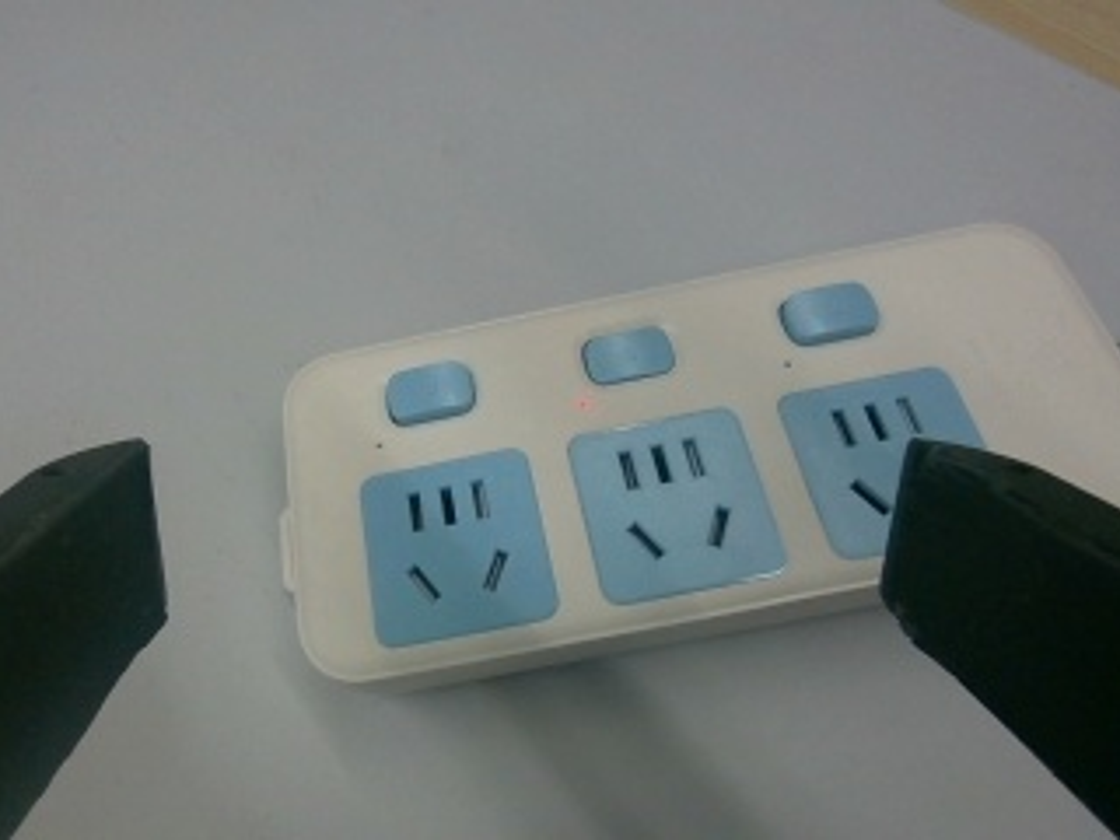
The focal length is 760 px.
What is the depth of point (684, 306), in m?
0.161
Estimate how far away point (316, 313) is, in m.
0.208
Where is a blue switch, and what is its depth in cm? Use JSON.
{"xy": [827, 313], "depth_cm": 15.3}
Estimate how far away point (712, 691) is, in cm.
15.5
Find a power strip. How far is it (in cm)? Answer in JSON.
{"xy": [596, 474], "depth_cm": 14.7}
